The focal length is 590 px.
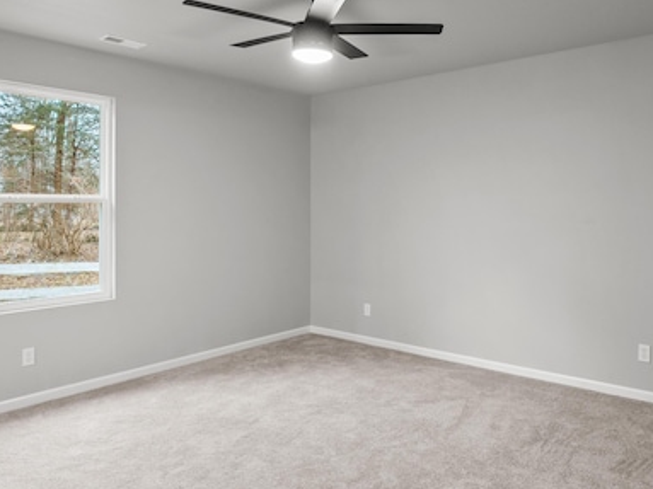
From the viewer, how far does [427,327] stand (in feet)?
17.6

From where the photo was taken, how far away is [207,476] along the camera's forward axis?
10.0ft

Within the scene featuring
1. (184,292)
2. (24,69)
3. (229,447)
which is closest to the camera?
(229,447)

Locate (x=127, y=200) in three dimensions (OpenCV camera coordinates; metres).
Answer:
(-1.57, -0.36, 4.67)

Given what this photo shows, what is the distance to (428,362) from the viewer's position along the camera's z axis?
16.9 feet

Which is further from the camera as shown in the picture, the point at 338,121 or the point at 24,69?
the point at 338,121

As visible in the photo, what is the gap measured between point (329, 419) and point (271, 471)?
78 centimetres

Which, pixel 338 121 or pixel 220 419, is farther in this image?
pixel 338 121

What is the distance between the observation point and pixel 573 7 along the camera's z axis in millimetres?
3347

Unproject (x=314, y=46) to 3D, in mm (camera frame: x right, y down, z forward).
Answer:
(-61, -1034, 3010)

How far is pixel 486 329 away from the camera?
4930mm

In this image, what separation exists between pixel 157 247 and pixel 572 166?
335 centimetres

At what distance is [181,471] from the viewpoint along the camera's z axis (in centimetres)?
311

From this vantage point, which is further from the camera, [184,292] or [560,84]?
[184,292]

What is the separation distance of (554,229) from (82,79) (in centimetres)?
374

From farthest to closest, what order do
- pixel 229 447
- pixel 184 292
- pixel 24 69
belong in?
1. pixel 184 292
2. pixel 24 69
3. pixel 229 447

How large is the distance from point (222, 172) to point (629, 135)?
3357 millimetres

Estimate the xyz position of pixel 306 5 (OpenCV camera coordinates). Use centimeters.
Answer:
(-12, -140, 335)

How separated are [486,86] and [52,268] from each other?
3.67 meters

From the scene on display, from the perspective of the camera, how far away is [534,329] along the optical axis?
463cm

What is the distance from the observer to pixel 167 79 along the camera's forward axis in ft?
16.0

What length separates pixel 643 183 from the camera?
399cm

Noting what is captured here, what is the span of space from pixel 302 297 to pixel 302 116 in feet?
6.21
